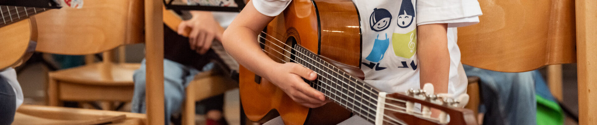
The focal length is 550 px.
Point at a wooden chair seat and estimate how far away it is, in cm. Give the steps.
Location: (93, 84)
Opposite edges: (48, 88), (131, 79)
Span in pixels = √((131 − 48)² + (88 − 79)²) = 83 px
Physical span ≈ 32.0 cm
Depth = focal length × physical span / span in pixels = 550 × 32.0 / 83 = 212.0 cm
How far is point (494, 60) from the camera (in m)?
1.195
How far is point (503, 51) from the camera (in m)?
1.175
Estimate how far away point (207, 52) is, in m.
2.008
